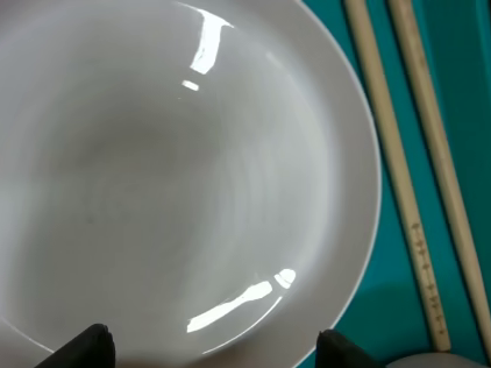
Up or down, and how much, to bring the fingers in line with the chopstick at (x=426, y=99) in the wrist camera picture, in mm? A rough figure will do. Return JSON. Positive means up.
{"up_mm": 44}
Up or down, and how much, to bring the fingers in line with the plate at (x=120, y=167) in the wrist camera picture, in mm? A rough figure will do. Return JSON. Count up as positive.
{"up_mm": 19}
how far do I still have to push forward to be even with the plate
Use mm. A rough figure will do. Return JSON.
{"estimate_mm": 78}
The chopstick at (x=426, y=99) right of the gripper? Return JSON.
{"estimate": true}
